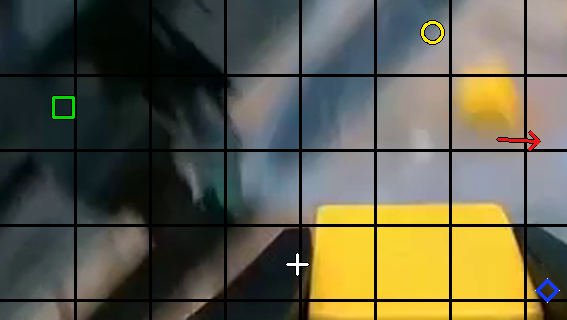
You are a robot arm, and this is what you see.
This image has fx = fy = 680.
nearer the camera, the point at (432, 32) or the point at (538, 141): the point at (538, 141)
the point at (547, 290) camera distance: 3.3 inches
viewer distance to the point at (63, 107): 20.2 inches
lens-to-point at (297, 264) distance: 3.6 inches
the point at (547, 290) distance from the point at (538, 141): 14.6 inches
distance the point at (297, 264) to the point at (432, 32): 20.2 inches
